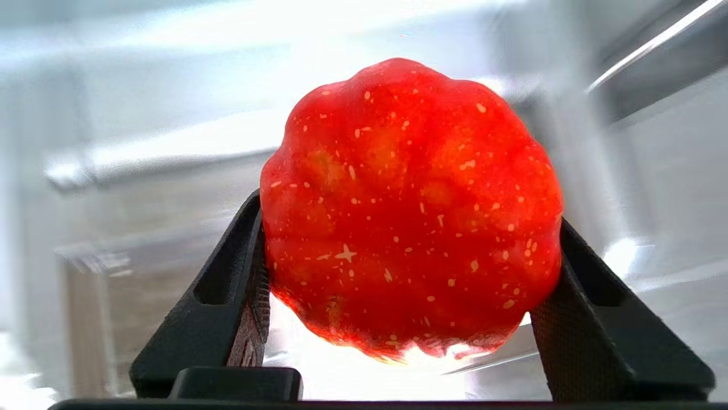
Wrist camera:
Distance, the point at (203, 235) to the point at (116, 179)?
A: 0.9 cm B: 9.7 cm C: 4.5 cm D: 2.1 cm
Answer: B
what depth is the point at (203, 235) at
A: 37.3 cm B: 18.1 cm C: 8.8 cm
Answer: A
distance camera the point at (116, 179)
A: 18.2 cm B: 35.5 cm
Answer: B
